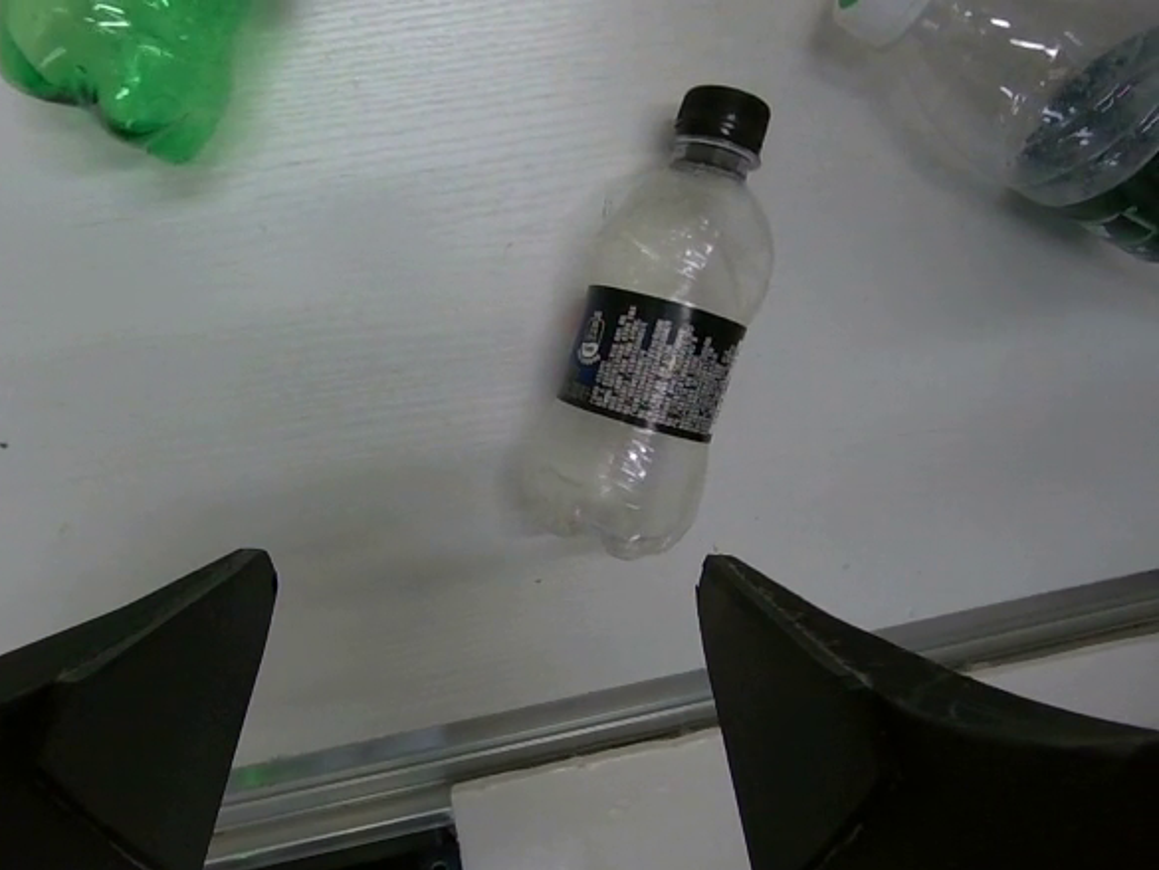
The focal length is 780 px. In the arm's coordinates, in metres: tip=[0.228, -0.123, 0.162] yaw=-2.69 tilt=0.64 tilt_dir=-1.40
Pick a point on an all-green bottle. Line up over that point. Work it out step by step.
All-green bottle: pixel (139, 60)
Going straight down, the gripper lands at: (415, 418)
Gap right in the picture: about -0.075 m
Gap up in the picture: about 0.110 m
Picture right, in the arm's axes = (cos(yaw), sin(yaw)) = (cos(-2.69), sin(-2.69)) = (-0.900, -0.436)
Picture up, in the arm's axes = (-sin(yaw), cos(yaw)) = (0.436, -0.900)
Move = gap right * picture right + gap up * picture up = -0.075 * (-0.900, -0.436) + 0.110 * (0.436, -0.900) = (0.115, -0.066) m
Target = tip + move = (0.228, -0.123) + (0.115, -0.066) = (0.343, -0.189) m
Distance to move = sqrt(0.115^2 + (-0.066)^2) = 0.133 m
Already lined up (within 0.02 m)? 0.133 >= 0.02, so no
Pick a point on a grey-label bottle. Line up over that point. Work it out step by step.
Grey-label bottle: pixel (654, 387)
Going straight down, the gripper lands at: (415, 418)
Gap right in the picture: about 0.071 m
Gap up in the picture: about 0.019 m
Picture right, in the arm's axes = (cos(yaw), sin(yaw)) = (cos(-2.69), sin(-2.69)) = (-0.900, -0.436)
Picture up, in the arm's axes = (-sin(yaw), cos(yaw)) = (0.436, -0.900)
Move = gap right * picture right + gap up * picture up = 0.071 * (-0.900, -0.436) + 0.019 * (0.436, -0.900) = (-0.056, -0.048) m
Target = tip + move = (0.228, -0.123) + (-0.056, -0.048) = (0.172, -0.171) m
Distance to move = sqrt((-0.056)^2 + (-0.048)^2) = 0.074 m
Already lined up (within 0.02 m)? 0.074 >= 0.02, so no
